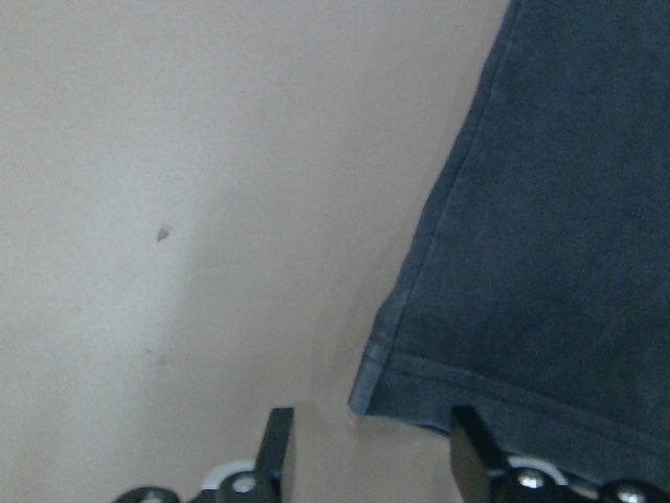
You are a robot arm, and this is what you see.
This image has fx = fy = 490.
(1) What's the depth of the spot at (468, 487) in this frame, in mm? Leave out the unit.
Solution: 120
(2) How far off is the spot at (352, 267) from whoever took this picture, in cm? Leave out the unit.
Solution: 18.6
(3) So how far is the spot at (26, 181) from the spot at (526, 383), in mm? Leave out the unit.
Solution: 199
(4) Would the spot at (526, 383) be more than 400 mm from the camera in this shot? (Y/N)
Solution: N
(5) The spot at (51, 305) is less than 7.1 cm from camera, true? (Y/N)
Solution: N
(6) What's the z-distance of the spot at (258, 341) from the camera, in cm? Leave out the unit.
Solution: 18.1
